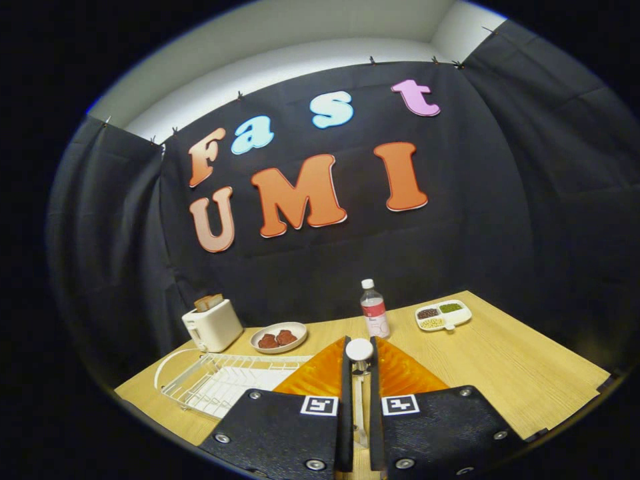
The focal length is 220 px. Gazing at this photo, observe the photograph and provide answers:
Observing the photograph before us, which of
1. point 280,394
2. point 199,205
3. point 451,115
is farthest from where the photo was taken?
point 199,205

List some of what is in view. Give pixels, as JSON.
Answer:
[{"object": "orange plate", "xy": [319, 373]}, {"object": "white spoon", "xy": [359, 349]}]

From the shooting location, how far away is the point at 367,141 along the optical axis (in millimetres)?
792

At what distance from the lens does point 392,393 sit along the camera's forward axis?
7.0cm

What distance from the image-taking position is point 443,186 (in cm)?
72.6

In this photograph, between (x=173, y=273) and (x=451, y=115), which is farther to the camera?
(x=173, y=273)

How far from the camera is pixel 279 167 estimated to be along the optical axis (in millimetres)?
881

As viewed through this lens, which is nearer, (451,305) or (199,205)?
(451,305)

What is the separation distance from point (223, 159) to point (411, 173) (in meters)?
0.874

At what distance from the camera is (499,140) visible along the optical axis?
24.65 inches

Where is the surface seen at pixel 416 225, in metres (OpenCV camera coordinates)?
(0.356, -0.067, 0.757)

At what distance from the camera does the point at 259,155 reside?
35.56 inches

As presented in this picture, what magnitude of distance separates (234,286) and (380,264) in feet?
2.176

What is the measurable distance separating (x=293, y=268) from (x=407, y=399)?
0.828 meters

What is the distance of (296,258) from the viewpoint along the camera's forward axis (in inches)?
34.14

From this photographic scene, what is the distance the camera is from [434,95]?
27.76 inches

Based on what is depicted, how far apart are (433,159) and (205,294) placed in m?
1.281

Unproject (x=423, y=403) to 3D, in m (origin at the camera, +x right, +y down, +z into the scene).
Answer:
(0.035, 0.072, 0.052)
